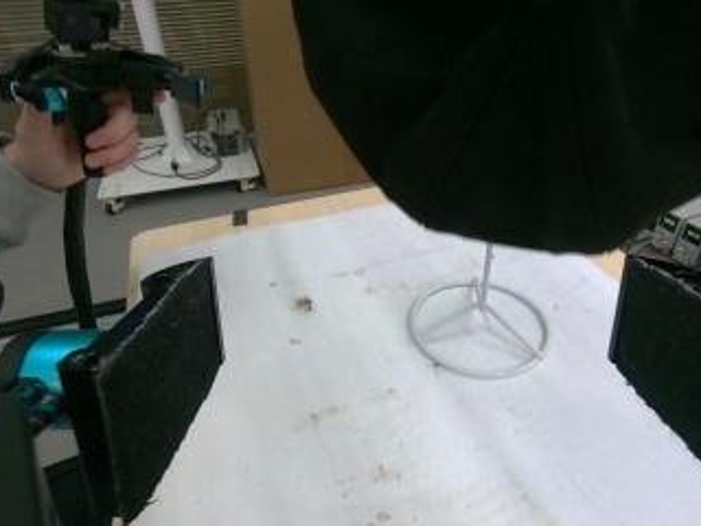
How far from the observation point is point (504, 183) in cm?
17.5

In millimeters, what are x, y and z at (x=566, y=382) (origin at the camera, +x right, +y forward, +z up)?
(185, 401, -102)

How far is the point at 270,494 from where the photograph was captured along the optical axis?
33.4 cm

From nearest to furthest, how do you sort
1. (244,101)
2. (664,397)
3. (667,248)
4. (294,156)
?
(664,397) < (667,248) < (294,156) < (244,101)

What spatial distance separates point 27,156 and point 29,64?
101mm

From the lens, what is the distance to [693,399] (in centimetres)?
7.5

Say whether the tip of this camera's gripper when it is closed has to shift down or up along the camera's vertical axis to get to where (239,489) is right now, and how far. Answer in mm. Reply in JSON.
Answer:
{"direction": "down", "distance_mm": 153}

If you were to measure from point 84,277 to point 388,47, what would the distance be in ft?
1.647

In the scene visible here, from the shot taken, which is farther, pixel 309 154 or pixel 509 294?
pixel 309 154

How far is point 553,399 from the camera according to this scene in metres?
0.387

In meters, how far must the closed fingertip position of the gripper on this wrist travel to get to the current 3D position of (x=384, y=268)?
0.444

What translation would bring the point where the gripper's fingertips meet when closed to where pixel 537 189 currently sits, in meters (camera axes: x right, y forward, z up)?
(0.057, 0.061, 0.033)

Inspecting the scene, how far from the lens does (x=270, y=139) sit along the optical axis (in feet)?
6.505

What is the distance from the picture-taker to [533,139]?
0.163 meters

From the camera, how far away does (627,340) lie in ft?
0.300

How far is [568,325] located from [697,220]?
4.745 ft

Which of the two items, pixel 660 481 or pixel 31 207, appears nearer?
pixel 660 481

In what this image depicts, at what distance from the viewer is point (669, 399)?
81mm

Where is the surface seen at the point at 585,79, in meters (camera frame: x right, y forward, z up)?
(0.075, 0.149, 0.058)

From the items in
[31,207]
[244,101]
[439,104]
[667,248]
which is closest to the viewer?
[439,104]

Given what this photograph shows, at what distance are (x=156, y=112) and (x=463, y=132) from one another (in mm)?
2567

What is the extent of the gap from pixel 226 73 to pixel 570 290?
7.353 feet

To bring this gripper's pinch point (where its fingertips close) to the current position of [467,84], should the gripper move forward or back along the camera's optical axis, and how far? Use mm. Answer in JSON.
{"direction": "forward", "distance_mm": 49}

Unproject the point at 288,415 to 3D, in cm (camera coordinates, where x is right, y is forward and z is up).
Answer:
(-5.0, 38.9, -12.4)

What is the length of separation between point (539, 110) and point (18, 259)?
2.052 metres

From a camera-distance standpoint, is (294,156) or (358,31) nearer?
(358,31)

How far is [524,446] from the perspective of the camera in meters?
0.353
